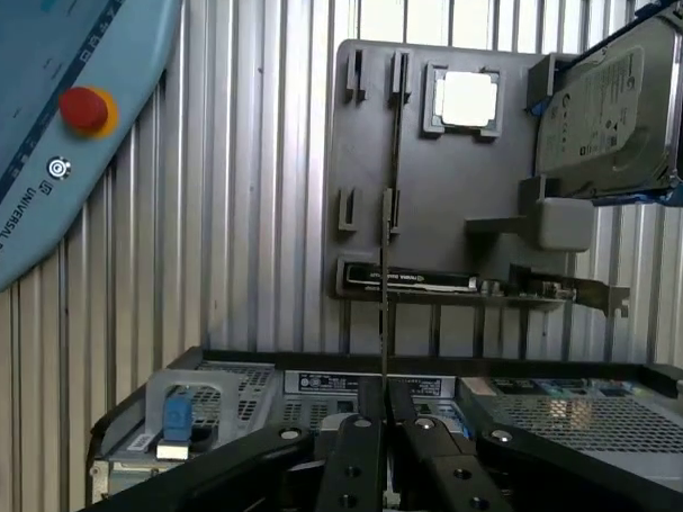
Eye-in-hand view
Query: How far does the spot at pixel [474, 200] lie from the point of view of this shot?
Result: 375 millimetres
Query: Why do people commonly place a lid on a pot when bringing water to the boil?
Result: A lid retains heat, so the water boils sooner.
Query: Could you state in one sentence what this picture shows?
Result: The picture shows a robotic workspace in which a black gripper is positioned over computer hardware, with component parts held in a grey fixture.
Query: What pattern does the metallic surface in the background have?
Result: It has a pattern of parallel ridges and grooves.
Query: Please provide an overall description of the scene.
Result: A black gripper reaches over an opened metal computer chassis at the bottom of the view. Beyond it, a grey fixture holding computer components, including a hard drive, rests on a ridged metallic surface. Part of a light blue control panel with a red button is visible in the upper left corner.
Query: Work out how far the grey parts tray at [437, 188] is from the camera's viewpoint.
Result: 373 millimetres
